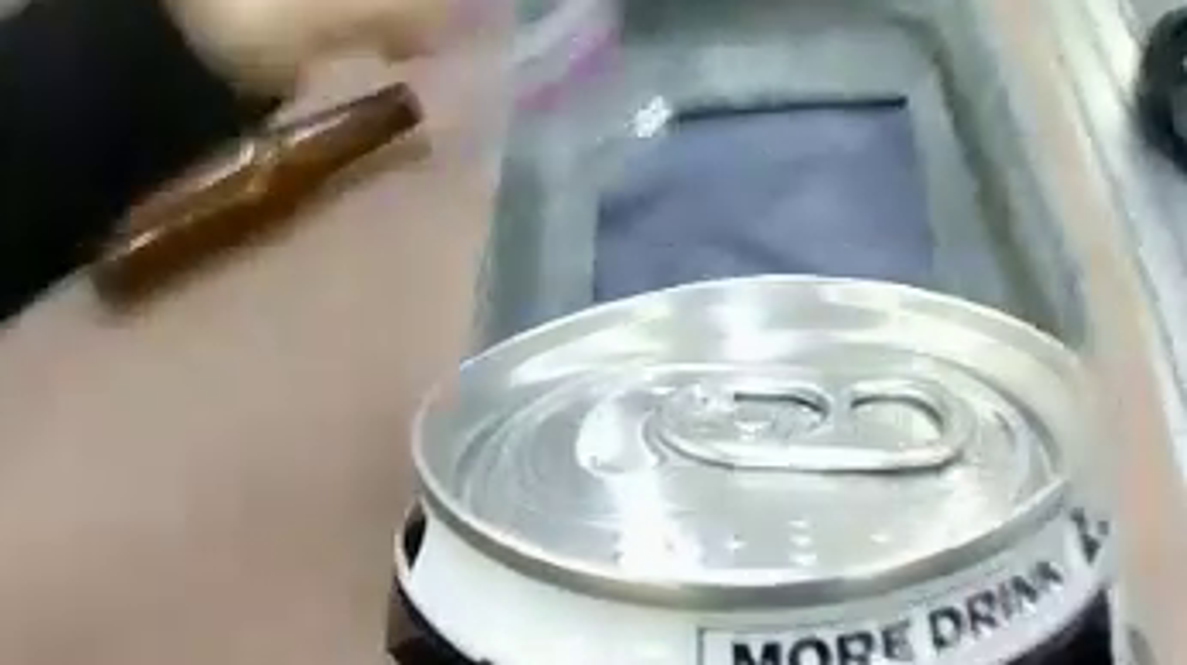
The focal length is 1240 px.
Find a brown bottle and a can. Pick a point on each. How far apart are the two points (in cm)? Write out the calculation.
Brown bottle: at (283, 162), depth ~ 62.4 cm
Can: at (756, 563), depth ~ 9.2 cm
Difference in the image plane ~ 17.8 cm
Depth difference = 62.4 - 9.2 = 53.2 cm
Distance = sqrt(difference in the image plane**2 + depth difference**2) = sqrt(17.8**2 + 53.2**2) = 56.1 cm
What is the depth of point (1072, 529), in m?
0.096
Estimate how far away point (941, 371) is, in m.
0.115
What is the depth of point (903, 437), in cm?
10.6
